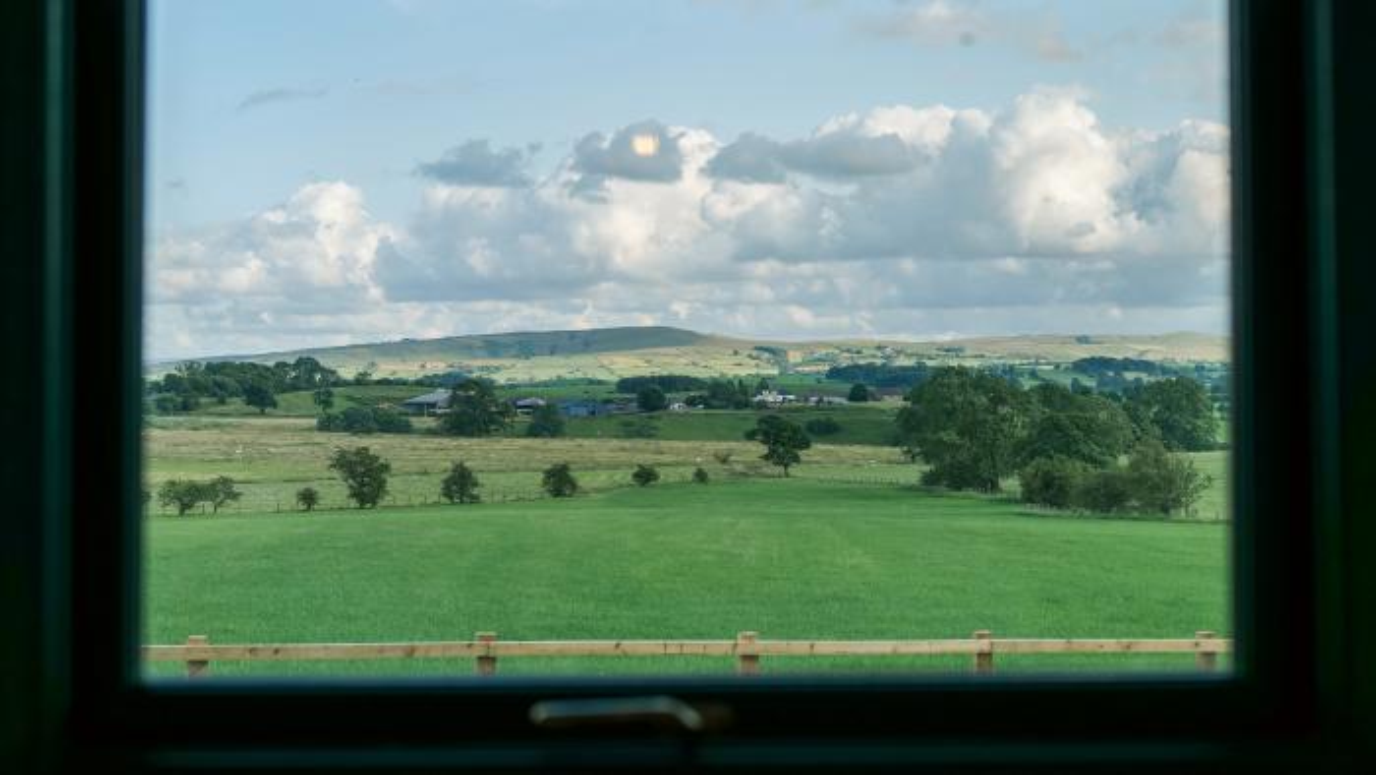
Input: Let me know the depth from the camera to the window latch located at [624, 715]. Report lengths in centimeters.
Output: 125.6 cm
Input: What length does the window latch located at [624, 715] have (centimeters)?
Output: 12.0 cm
